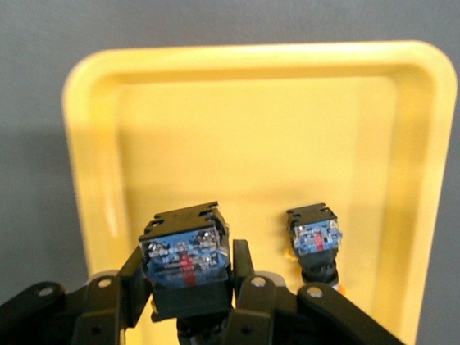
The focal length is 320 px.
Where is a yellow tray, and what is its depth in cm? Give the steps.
Position in the image: (264, 131)
Endpoints: (67, 135), (438, 196)
Size in the image = √((438 - 67)² + (196 - 135)²) = 376 px
True size ≈ 27.3 cm
Distance from the camera = focal length · true size / size in the image = 320 · 27.3 / 376 = 23.2 cm
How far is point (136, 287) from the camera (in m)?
0.126
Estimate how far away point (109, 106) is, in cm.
23.2
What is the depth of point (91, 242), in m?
0.240
